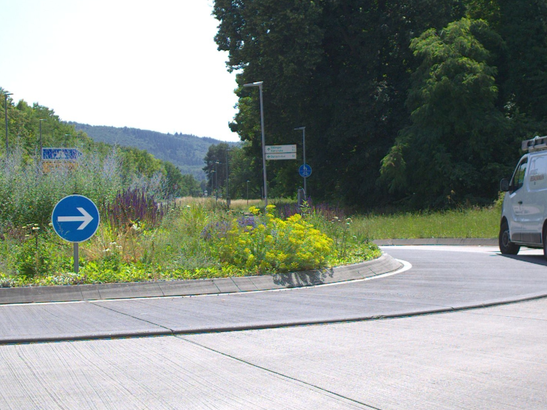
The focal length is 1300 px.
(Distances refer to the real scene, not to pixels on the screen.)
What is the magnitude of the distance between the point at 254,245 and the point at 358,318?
12.9ft

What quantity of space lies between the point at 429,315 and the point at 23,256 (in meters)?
6.21

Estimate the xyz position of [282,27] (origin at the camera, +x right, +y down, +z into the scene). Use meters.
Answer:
(0.44, -8.18, 60.45)

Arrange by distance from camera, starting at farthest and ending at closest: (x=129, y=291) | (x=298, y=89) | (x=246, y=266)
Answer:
(x=298, y=89), (x=246, y=266), (x=129, y=291)

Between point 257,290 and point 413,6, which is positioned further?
point 413,6

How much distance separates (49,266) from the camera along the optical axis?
15788 millimetres

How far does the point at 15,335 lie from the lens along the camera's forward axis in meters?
12.0

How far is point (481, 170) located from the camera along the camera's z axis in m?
53.8

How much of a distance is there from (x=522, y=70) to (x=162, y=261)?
47759 mm

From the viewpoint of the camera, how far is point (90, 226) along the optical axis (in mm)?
16164

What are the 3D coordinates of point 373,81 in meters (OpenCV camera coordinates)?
(4.82, -5.94, 62.89)

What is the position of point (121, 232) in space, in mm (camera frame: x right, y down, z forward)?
(-2092, 372, 17820)

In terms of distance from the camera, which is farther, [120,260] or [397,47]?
[397,47]

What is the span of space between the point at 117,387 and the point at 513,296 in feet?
23.2

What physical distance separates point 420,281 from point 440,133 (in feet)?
124

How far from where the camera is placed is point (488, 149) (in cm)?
5446

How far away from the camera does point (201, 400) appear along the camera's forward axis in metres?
8.99

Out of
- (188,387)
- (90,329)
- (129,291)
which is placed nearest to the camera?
(188,387)

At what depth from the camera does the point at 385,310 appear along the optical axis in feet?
45.4

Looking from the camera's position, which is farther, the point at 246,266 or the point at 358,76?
the point at 358,76

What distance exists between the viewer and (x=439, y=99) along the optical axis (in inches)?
2157

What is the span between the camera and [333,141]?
65.8 m

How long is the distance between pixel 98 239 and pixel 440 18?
1820 inches
